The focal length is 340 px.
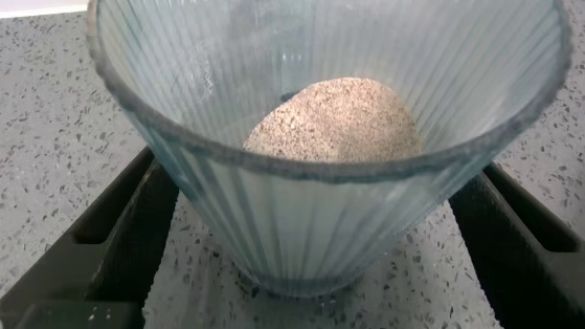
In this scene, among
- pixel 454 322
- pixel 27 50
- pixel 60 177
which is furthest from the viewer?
pixel 27 50

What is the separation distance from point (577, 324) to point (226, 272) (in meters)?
0.11

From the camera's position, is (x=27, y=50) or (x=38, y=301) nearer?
(x=38, y=301)

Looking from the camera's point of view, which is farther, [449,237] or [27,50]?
[27,50]

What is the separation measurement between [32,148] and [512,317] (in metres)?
0.21

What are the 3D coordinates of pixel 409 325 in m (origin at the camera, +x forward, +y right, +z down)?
(0.130, 0.044, 0.060)

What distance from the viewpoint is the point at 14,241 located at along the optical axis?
0.468ft

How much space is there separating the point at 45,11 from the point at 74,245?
9.32 inches

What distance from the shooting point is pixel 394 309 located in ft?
0.43

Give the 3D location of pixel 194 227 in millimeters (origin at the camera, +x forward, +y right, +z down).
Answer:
(148, -43, 28)

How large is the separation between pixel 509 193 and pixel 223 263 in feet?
0.34

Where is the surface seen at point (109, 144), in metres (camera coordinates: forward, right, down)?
(0.171, -0.095, -0.011)

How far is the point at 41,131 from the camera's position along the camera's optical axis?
0.17 metres

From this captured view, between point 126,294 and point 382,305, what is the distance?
0.10 meters

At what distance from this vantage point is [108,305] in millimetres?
61

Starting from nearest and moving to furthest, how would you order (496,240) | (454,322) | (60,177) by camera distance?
(496,240), (454,322), (60,177)

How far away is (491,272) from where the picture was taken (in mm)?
90

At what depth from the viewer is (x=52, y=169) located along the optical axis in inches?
6.39

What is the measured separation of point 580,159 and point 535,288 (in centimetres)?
13.4

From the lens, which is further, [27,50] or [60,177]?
[27,50]

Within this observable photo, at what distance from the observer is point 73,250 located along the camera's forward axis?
2.79 inches

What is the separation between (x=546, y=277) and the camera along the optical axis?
7.2cm

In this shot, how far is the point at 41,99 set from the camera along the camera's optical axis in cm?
18.6
